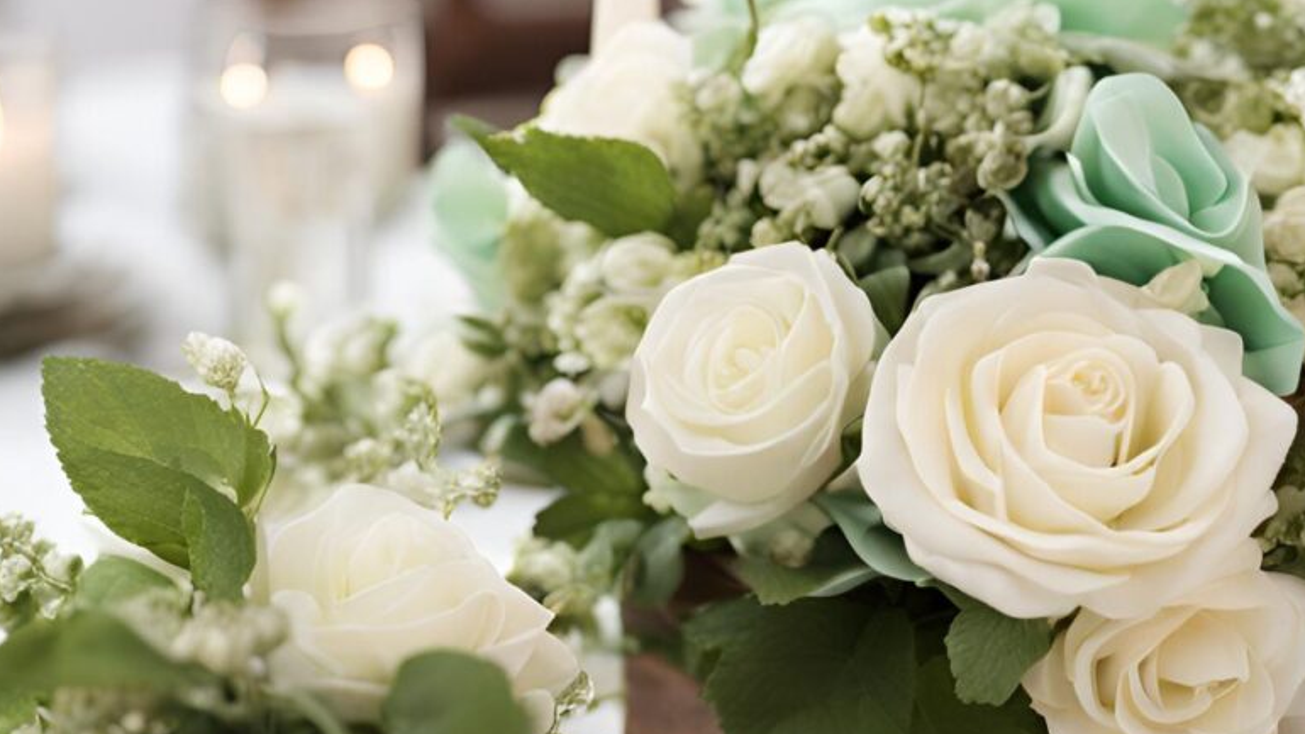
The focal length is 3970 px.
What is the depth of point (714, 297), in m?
0.786
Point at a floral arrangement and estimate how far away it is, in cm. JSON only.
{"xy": [1043, 344], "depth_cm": 76.8}
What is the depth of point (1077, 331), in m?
0.770
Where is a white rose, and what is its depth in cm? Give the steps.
Pixel: (1068, 444)
Edge pixels: (866, 414), (1273, 477)
Apparent span = √((1273 - 866)² + (477 - 414)²) = 412 px
Actual span ≈ 7.8 cm
Depth = focal length × actual span / apparent span = 3970 × 7.8 / 412 = 75.2 cm
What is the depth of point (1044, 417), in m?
0.760
